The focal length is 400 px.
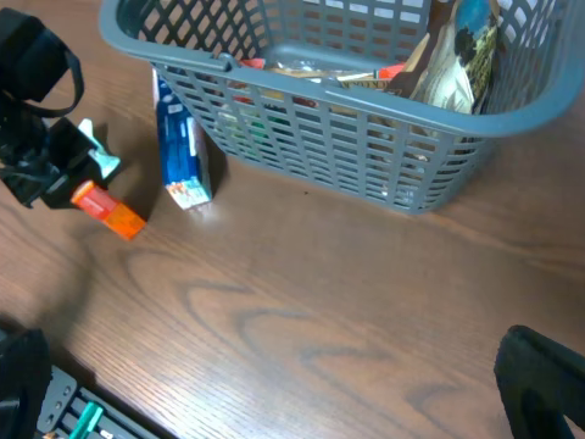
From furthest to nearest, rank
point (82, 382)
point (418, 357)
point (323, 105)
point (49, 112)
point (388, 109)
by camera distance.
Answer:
point (82, 382), point (418, 357), point (49, 112), point (323, 105), point (388, 109)

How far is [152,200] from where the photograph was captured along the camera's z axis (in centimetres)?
62.0

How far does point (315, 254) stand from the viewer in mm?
551

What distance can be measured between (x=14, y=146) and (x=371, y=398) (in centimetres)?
47.7

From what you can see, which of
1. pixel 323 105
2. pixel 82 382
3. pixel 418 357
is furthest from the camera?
pixel 82 382

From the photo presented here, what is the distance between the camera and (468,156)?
35.4cm

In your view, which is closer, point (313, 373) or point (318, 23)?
point (313, 373)

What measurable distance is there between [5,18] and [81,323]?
1.296 ft

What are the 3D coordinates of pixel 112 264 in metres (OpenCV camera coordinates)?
(-0.271, 0.067, 0.587)

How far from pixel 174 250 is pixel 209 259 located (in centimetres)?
5.6

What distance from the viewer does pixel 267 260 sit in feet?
1.827

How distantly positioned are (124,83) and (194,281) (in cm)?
42.1

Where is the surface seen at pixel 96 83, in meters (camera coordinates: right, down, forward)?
(-0.374, -0.260, 0.740)

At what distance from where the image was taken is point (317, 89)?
31.4 centimetres

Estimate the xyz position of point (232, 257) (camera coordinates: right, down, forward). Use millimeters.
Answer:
(-87, 55, 565)

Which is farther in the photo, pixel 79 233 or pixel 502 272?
pixel 79 233

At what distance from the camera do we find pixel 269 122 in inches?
16.60

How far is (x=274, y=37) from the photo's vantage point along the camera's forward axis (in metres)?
0.645

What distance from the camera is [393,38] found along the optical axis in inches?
22.35

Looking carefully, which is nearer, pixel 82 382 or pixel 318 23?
pixel 82 382

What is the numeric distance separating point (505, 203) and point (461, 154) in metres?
0.228

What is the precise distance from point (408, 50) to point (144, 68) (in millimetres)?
478

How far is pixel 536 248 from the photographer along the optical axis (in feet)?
1.685
